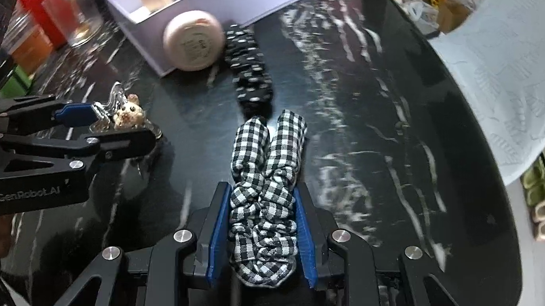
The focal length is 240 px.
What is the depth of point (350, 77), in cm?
17.6
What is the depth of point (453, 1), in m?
1.165
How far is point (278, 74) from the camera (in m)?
0.188
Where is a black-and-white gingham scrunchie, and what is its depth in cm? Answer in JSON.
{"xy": [263, 228], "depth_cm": 9.9}
